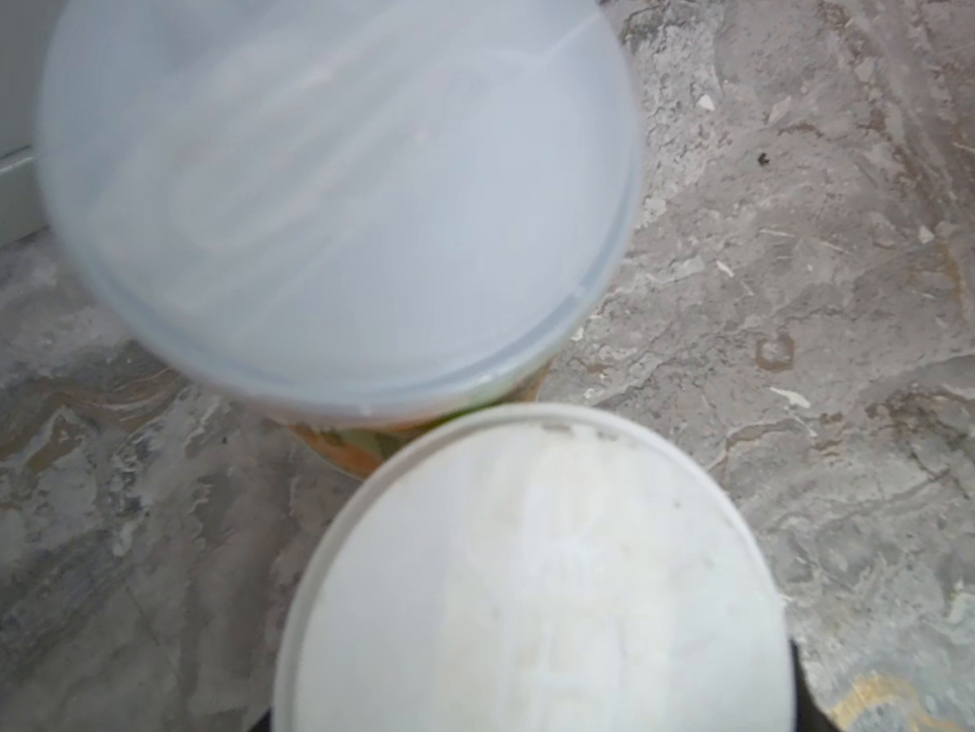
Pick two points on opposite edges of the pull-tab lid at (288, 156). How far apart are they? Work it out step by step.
True size ≈ 7.3 cm
Edge pixels: (36, 156), (640, 156)
Apparent size = 640 - 36 = 604 px
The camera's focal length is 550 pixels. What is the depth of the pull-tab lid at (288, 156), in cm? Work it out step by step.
Distance = focal length × true size / apparent size = 550 × 7.3 / 604 = 6.6 cm
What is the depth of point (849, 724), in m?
0.14
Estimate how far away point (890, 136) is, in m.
0.20
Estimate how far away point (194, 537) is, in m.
0.13
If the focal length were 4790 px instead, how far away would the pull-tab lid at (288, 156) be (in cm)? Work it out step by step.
Distance = focal length × true size / apparent size = 4790 × 7.3 / 604 = 57.9 cm
